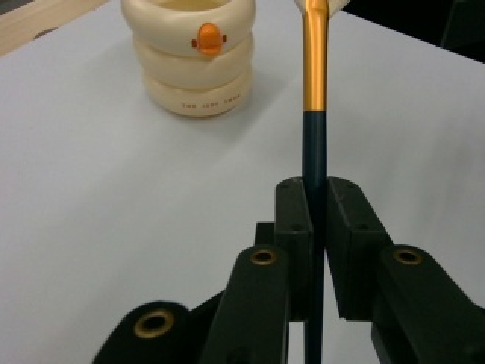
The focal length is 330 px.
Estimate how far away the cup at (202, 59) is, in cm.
26.8
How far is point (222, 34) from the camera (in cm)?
24.0
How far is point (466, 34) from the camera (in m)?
0.165
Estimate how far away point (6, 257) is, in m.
0.218
